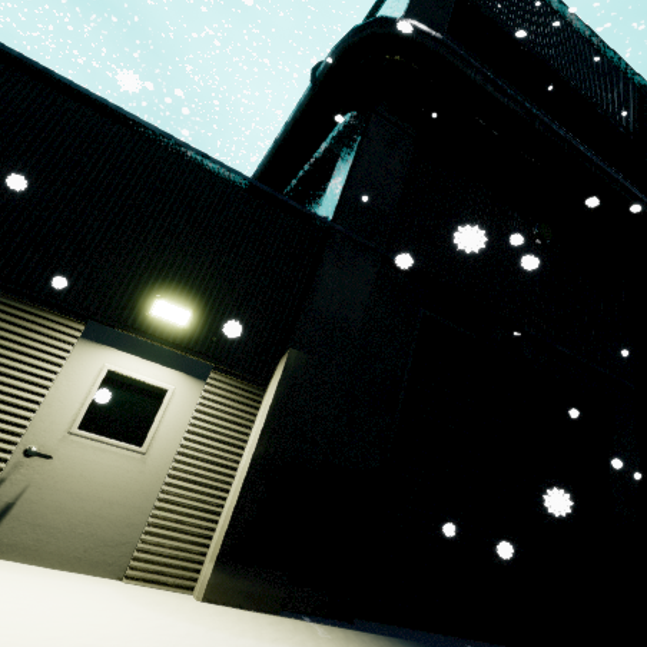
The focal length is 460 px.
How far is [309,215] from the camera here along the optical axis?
22.2 ft

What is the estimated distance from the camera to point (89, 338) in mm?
5626

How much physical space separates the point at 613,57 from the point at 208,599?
16176 mm

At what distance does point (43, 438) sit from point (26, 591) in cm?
148

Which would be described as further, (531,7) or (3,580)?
(531,7)

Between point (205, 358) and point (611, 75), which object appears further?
point (611, 75)

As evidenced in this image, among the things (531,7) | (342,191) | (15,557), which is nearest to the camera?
(15,557)

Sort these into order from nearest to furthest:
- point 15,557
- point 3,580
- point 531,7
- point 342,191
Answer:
point 3,580
point 15,557
point 342,191
point 531,7

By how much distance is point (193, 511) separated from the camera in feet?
18.7

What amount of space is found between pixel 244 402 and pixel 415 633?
12.9 feet

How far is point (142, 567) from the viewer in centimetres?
543

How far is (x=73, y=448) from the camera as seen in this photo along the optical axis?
5.41 meters

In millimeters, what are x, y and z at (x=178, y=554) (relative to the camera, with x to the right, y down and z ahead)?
(-1546, 2492, 5581)

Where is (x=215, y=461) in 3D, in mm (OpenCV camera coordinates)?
(-1243, 1600, 5895)

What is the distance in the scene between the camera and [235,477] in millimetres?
5939

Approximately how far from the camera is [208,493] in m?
5.81

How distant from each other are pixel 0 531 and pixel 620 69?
17230 mm

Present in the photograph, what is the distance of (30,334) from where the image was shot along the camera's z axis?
5365mm

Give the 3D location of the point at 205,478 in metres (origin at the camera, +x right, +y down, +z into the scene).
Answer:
(-1.34, 1.77, 5.82)

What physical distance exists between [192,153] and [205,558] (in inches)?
197

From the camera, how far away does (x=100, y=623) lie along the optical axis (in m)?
4.09

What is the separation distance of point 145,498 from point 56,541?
2.75ft

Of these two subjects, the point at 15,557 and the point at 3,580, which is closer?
the point at 3,580
